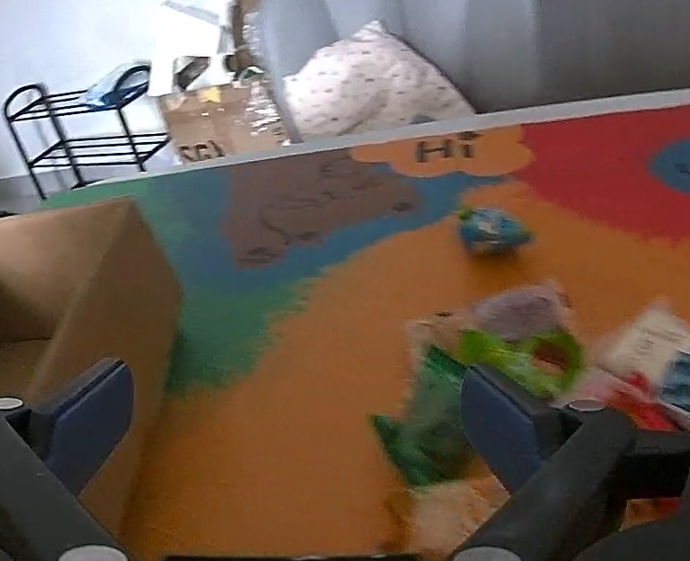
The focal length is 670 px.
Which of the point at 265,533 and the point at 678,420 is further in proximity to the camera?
the point at 265,533

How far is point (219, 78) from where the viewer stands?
195.1 cm

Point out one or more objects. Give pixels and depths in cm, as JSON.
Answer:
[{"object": "box", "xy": [22, 300], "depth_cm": 42.7}]

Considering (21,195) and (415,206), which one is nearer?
(415,206)

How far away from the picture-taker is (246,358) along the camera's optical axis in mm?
404

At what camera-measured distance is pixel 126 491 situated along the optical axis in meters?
0.302

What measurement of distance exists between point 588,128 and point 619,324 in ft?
0.803

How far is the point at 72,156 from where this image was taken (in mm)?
2502

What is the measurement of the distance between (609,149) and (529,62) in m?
0.535

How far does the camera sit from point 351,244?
47.9 cm

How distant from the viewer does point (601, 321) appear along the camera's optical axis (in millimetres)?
356

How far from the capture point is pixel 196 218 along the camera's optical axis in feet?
1.873

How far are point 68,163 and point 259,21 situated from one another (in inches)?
67.45

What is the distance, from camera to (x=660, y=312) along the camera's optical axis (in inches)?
12.18

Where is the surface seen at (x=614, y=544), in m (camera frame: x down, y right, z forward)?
(0.027, 0.028, 0.061)

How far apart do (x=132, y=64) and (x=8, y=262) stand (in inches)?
72.98

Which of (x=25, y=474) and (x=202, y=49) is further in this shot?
(x=202, y=49)

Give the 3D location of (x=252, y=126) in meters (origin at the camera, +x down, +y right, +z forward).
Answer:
(-0.451, -0.269, 1.927)
